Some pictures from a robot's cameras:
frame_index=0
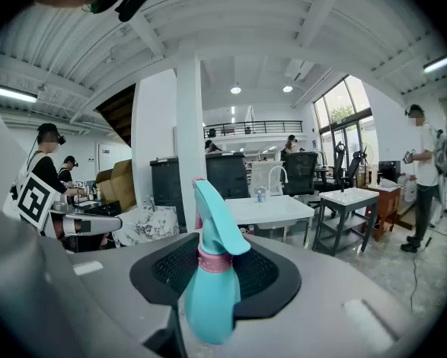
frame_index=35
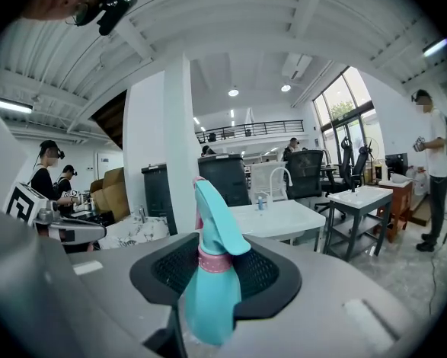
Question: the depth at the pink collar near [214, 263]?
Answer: around 0.09 meters

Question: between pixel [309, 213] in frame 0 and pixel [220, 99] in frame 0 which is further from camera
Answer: pixel [220, 99] in frame 0

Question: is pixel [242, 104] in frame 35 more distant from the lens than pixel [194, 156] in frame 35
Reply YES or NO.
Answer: YES

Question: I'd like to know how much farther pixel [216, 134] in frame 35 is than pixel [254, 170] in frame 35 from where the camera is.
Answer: around 5.04 meters

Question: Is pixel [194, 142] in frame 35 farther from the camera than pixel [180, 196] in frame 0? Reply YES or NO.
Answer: NO

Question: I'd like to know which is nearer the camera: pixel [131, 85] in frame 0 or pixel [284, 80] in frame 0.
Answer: pixel [131, 85] in frame 0

